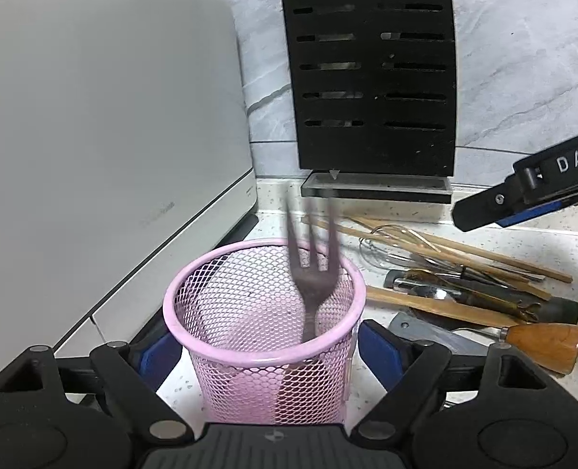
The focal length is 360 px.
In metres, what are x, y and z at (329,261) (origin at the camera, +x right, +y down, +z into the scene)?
(0.019, 0.013, 0.165)

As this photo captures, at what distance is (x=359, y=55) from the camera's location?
29.6cm

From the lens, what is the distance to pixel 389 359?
0.363 feet

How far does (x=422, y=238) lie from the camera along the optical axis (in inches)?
13.99

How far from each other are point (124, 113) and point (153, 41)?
67mm

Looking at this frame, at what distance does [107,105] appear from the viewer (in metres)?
0.192

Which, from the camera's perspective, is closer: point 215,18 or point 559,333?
point 559,333

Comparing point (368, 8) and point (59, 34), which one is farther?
point (368, 8)

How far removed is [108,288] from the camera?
207mm

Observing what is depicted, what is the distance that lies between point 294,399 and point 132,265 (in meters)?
0.165

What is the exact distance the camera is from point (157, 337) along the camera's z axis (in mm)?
113

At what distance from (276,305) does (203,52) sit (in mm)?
246

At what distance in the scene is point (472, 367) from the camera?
0.085 meters

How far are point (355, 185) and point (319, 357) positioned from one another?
28.1 cm

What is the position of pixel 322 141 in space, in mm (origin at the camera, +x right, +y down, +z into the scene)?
(34, -95, 349)

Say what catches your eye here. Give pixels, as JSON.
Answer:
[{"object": "pink mesh cup", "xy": [220, 300]}]

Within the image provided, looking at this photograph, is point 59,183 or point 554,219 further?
point 554,219

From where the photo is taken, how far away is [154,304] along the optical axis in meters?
0.255
